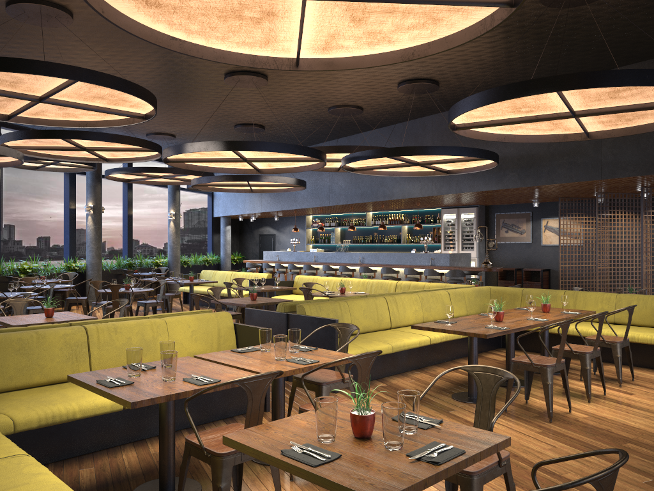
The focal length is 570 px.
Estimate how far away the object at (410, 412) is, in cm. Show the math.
Opposite edges: (408, 389), (408, 434)
Actual size ≈ 20.2 cm
Size in pixels = 434 - 389 = 45 px
Distance from the camera = focal length * actual size / size in pixels = 570 * 20.2 / 45 = 255.9 cm
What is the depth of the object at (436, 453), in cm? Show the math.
Opposite edges: (406, 455), (465, 451)
Actual size ≈ 23.7 cm
Size in pixels = sqrt((465 - 406)^2 + (455 - 451)^2) = 59 px
Distance from the camera = focal length * actual size / size in pixels = 570 * 23.7 / 59 = 229.0 cm
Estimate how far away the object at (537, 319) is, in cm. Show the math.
Opposite edges: (527, 318), (548, 320)
Actual size ≈ 23.7 cm
Size in pixels = sqrt((548 - 527)^2 + (320 - 318)^2) = 21 px
Distance from the camera = focal length * actual size / size in pixels = 570 * 23.7 / 21 = 643.3 cm
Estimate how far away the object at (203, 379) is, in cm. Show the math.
Opposite edges: (183, 377), (216, 383)
Actual size ≈ 20.7 cm
Size in pixels = sqrt((216 - 183)^2 + (383 - 377)^2) = 34 px
Distance from the camera = focal length * actual size / size in pixels = 570 * 20.7 / 34 = 347.0 cm
